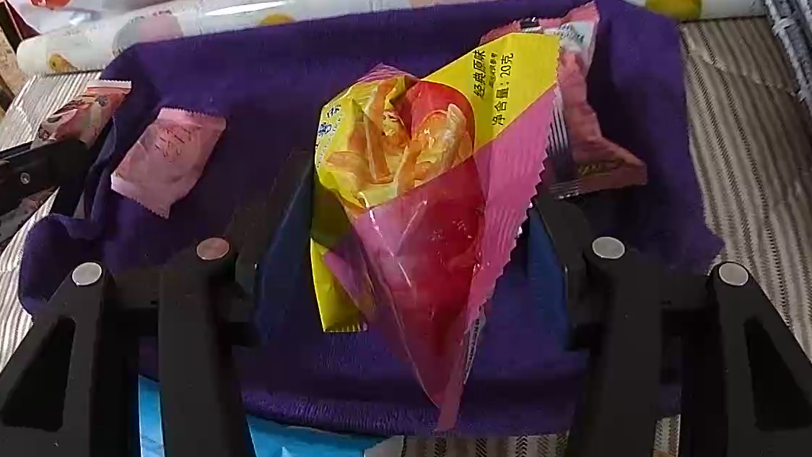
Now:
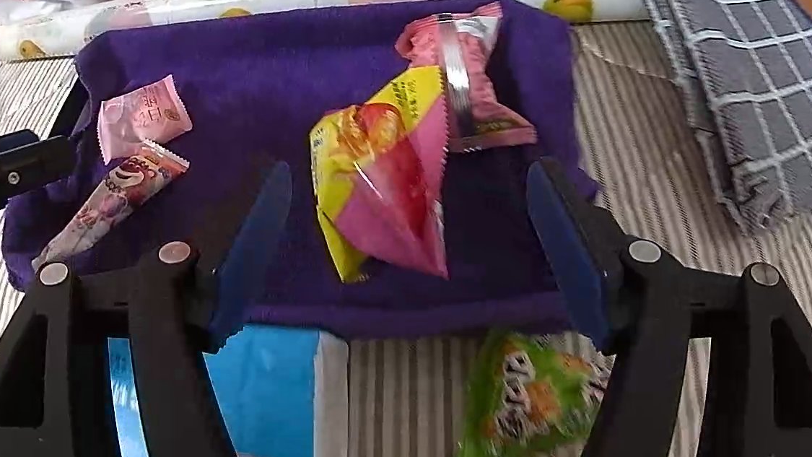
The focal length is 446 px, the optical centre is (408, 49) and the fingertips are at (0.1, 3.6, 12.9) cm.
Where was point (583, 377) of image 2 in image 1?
out of view
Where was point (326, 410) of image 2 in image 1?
out of view
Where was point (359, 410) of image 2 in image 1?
out of view
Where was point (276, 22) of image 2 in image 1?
[323, 29]
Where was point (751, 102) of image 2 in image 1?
out of view
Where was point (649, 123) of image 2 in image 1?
[768, 146]
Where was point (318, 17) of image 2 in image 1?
[373, 22]
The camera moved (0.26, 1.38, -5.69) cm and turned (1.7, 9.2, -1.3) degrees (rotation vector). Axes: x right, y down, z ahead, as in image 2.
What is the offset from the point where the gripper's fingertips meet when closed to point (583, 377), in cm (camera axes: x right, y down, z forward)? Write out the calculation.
Same point in image 1: out of view, so can't triangulate
Depth by eye ≈ 13.2 cm
Right of the camera ≈ 7.0 cm
Down from the camera ≈ 13.1 cm
Offset = (right, down, depth) - fingertips = (7.0, 13.1, 13.2) - (0.1, 3.6, 12.9) = (6.9, 9.5, 0.3) cm
Between the fingers? no
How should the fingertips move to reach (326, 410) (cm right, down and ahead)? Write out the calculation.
Same point in image 1: out of view, so can't triangulate
Depth by eye ≈ 12.1 cm
Right of the camera ≈ -3.0 cm
Down from the camera ≈ 13.2 cm
Offset = (right, down, depth) - fingertips = (-3.0, 13.2, 12.1) - (0.1, 3.6, 12.9) = (-3.1, 9.6, -0.8) cm
Between the fingers? no
